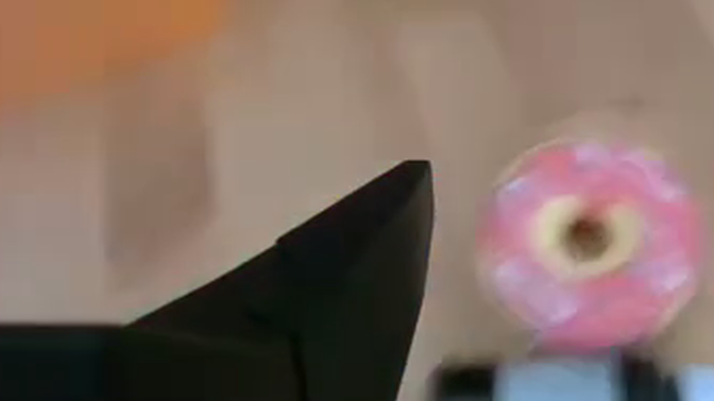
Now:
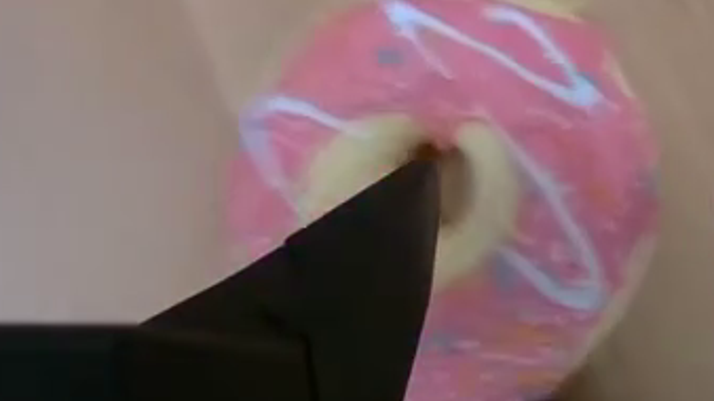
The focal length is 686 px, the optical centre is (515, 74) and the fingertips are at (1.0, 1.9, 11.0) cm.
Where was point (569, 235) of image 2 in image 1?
[665, 260]
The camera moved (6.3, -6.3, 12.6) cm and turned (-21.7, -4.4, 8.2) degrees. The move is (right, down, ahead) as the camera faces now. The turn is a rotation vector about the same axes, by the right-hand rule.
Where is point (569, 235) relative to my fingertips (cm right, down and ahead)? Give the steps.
Match in image 1: (665, 260)
Lens distortion: small
With the camera's turn undone = (665, 260) rotated by (21.7, 4.4, -8.2) degrees = (724, -30)
Parallax in y = -30 - 235 = -265 px
Pixels from centre = -30 - 74 = -104 px
Depth = (focal length * move down - pixels from centre * move ahead) / parallax = (686 * (-6.3) - (-104) * 12.6) / (-265) = (-4321.8 - (-1310.4)) / (-265) = -3011.4 / (-265) = 11.4 cm
Right of the camera = (x - centre x) * depth / focal length = (569 - 515) * 11.4 / 686 = 0.9 cm
Down from the camera = (y - centre y) * depth / focal length = (235 - 74) * 11.4 / 686 = 2.7 cm
From the fingertips = (right, down, depth) - fingertips = (0.9, 2.7, 11.4) - (1.0, 1.9, 11.0) = (-0.1, 0.8, 0.4) cm
Between the fingers? yes
